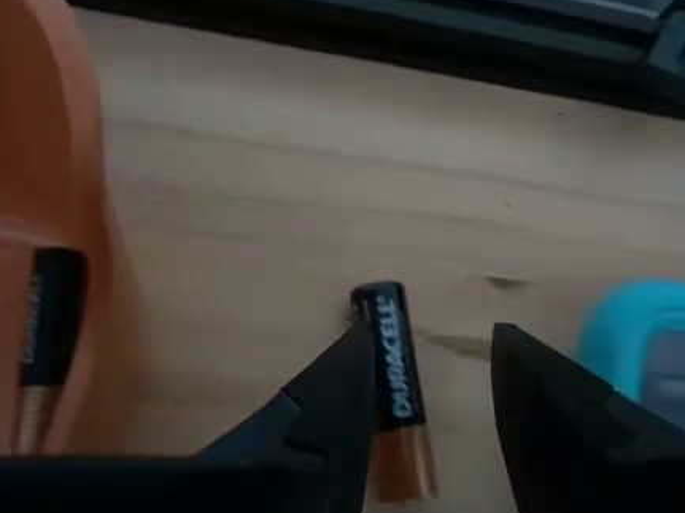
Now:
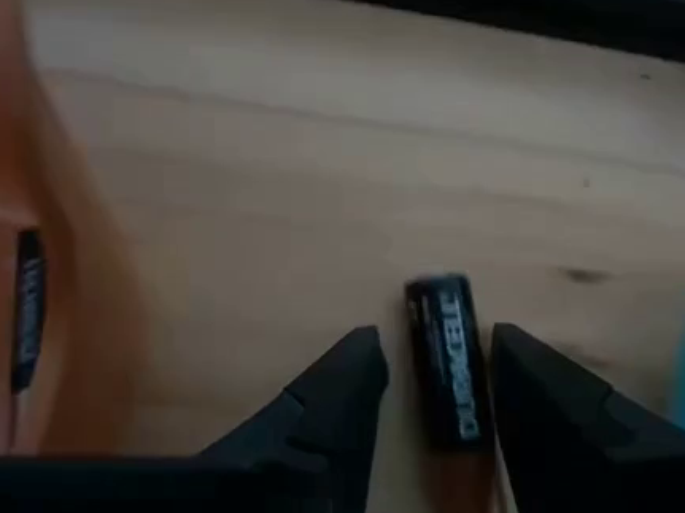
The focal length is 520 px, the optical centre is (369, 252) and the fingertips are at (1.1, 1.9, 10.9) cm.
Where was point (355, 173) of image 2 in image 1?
[317, 204]
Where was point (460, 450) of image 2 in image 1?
[396, 428]
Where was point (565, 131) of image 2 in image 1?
[492, 163]
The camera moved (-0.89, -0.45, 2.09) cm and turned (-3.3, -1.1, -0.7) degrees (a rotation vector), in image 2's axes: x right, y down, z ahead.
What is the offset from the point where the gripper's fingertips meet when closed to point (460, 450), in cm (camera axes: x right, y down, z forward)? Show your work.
In image 1: (396, 428)
Lens distortion: small
Corrected for the turn = (396, 428) rotated by (3.3, 1.1, 0.7) degrees = (404, 396)
Shift in x = 404 - 460 = -56 px
Pixels from centre = 404 - 369 = 35 px
Depth = (focal length * move right - pixels from centre * move ahead) / shift = (520 * (-0.89) - 35 * 2.09) / (-56) = (-462.8 - 73.15) / (-56) = -535.95 / (-56) = 9.6 cm
Right of the camera = (x - centre x) * depth / focal length = (460 - 369) * 9.6 / 520 = 1.7 cm
Down from the camera = (y - centre y) * depth / focal length = (450 - 252) * 9.6 / 520 = 3.7 cm
Offset = (right, down, depth) - fingertips = (1.7, 3.7, 9.6) - (1.1, 1.9, 10.9) = (0.6, 1.8, -1.3) cm
Would the fingertips close on that exact spot? maybe
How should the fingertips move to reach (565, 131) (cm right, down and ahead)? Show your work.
In image 1: (492, 163)
Lens distortion: small
Corrected for the turn = (492, 163) rotated by (3.3, 1.1, 0.7) degrees = (505, 133)
Shift in x = 505 - 565 = -60 px
Pixels from centre = 505 - 369 = 136 px
Depth = (focal length * move right - pixels from centre * move ahead) / shift = (520 * (-0.89) - 136 * 2.09) / (-60) = (-462.8 - 284.24) / (-60) = -747.04 / (-60) = 12.5 cm
Right of the camera = (x - centre x) * depth / focal length = (565 - 369) * 12.5 / 520 = 4.7 cm
Down from the camera = (y - centre y) * depth / focal length = (131 - 252) * 12.5 / 520 = -2.9 cm
Offset = (right, down, depth) - fingertips = (4.7, -2.9, 12.5) - (1.1, 1.9, 10.9) = (3.6, -4.8, 1.6) cm
Would the fingertips close on that exact spot? no
